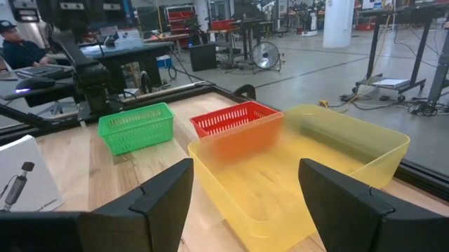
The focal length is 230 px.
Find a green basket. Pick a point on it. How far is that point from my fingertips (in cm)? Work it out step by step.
Where the fingertips would meet: pixel (247, 166), depth ≈ 10.9 cm
Green basket: pixel (135, 129), depth ≈ 46.0 cm
Forward = object depth − fingertip depth = 46.0 − 10.9 = 35.1 cm
Right of the fingertips ≈ -19.3 cm
Down from the fingertips ≈ -1.5 cm
Total distance = √(forward² + right² + down²) = √(35.1² + (-19.3)² + (-1.5)²) = 40.1 cm
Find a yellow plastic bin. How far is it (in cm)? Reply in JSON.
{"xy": [250, 183], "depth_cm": 34.9}
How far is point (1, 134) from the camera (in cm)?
60.1
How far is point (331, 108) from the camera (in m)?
2.663
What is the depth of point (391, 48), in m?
3.575
